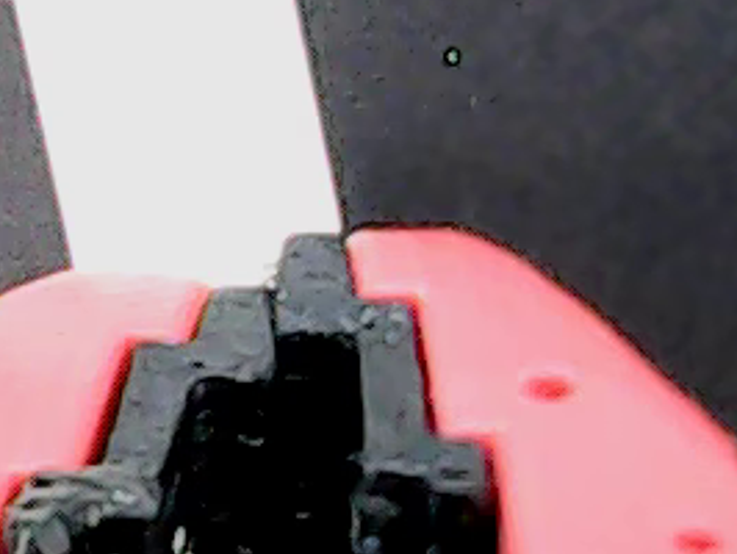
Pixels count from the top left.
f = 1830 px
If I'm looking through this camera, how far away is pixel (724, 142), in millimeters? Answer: Estimated at 133 mm.
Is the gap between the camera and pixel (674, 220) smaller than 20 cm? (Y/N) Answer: Y.
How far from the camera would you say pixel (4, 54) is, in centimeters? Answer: That's 13.1 cm.
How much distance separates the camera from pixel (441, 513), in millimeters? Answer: It's roughly 83 mm from the lens.
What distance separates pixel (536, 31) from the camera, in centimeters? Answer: Approximately 13.2 cm.
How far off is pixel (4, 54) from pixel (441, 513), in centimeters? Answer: Estimated: 6.3 cm.
